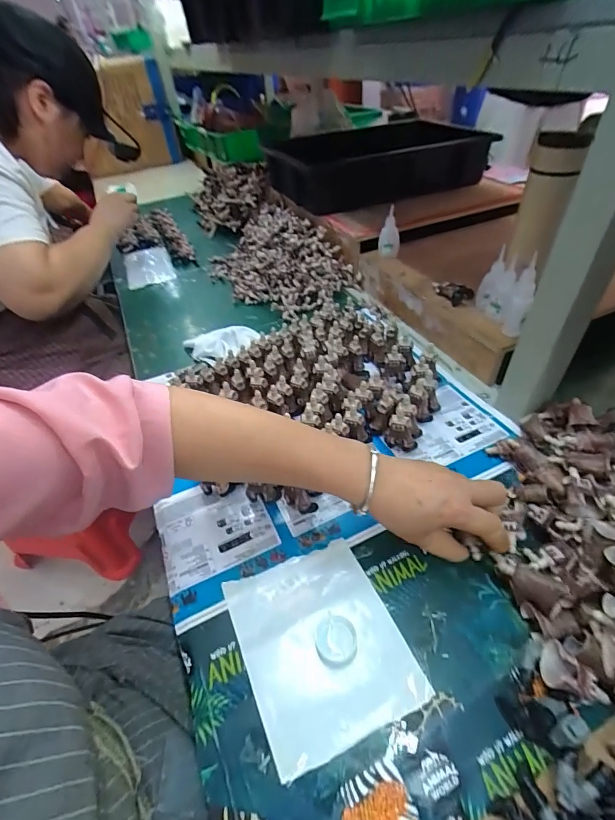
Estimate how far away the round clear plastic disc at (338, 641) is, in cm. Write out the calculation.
Edges: (335, 615), (335, 668)
Physical span ≈ 4.3 cm
Span in the image = 668 - 615 = 53 px
Focal length ≈ 390 px
Distance = focal length × physical span / span in the image = 390 × 4.3 / 53 = 31.6 cm
